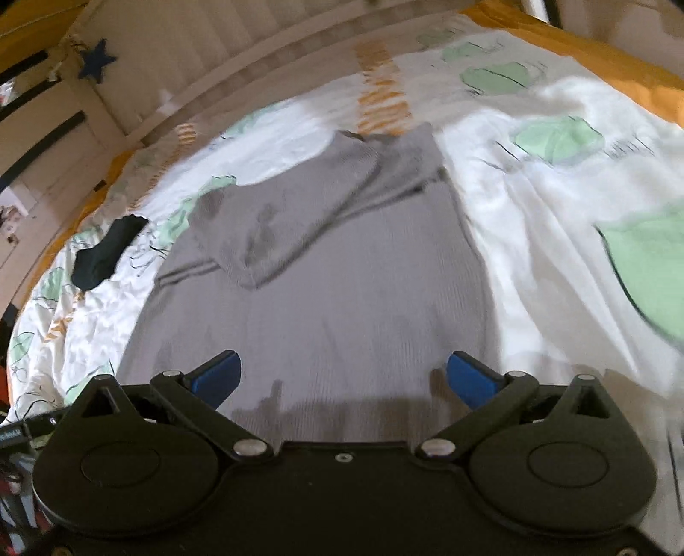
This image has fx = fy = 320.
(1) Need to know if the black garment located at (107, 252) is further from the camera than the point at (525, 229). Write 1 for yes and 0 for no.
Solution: 1
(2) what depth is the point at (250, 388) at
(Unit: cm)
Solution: About 22.3 cm.
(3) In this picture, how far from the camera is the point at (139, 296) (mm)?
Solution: About 443 mm.
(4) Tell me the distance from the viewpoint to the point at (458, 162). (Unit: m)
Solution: About 0.305 m.
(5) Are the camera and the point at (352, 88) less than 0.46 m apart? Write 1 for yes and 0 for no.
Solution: 0
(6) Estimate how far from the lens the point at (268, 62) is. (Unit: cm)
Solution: About 99.1 cm.
